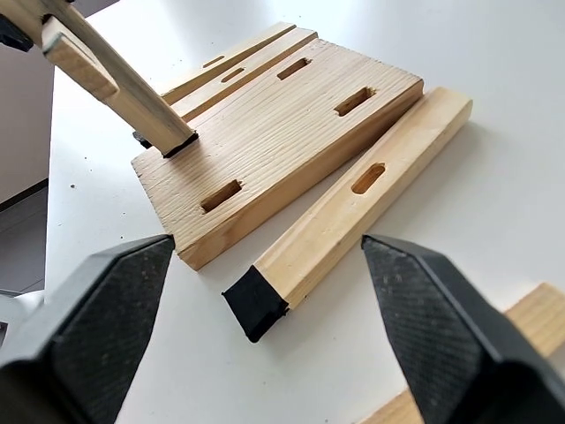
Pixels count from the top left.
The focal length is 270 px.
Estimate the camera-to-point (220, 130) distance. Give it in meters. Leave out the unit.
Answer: 0.240
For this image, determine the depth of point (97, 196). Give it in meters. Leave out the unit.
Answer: 0.276
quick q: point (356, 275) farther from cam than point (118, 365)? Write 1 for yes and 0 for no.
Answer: 1
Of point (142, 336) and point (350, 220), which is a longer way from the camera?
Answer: point (350, 220)
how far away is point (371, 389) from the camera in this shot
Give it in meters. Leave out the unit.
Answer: 0.138
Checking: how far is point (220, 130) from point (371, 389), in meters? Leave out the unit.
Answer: 0.221
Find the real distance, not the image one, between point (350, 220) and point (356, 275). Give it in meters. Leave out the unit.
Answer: 0.035
